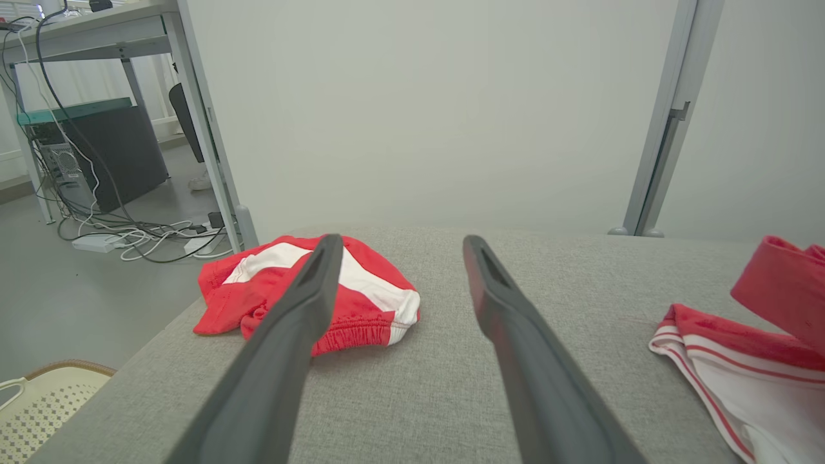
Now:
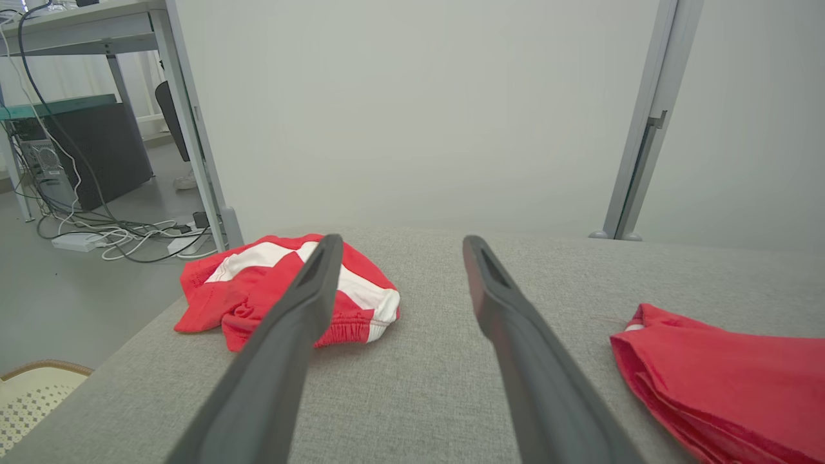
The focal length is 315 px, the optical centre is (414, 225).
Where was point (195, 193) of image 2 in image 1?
[210, 194]
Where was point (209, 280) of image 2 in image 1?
[226, 281]
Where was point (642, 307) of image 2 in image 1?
[674, 307]
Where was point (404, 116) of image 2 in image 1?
[417, 113]
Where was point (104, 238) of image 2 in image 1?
[123, 239]
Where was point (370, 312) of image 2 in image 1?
[391, 314]
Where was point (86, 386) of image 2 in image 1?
[108, 388]
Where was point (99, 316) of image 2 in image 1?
[119, 316]
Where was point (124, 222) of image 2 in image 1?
[142, 223]
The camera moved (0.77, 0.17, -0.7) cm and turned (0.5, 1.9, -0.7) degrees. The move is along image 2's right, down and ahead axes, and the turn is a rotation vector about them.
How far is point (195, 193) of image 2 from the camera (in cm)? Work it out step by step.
Match in image 1: (210, 194)
Lens distortion: small
Without the rotation = (210, 194) rotated by (-0.5, -1.9, 0.7) degrees = (195, 194)
Shift in y = 194 - 193 = 1 px, too small to triangulate
Depth by eye ~ 160.7 cm
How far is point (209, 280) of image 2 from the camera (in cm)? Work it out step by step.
Match in image 1: (226, 281)
Lens distortion: small
Without the rotation = (226, 281) rotated by (-0.5, -1.9, 0.7) degrees = (211, 283)
Shift in y = 283 - 280 = 3 px, too small to triangulate
Depth by eye ~ 33.1 cm
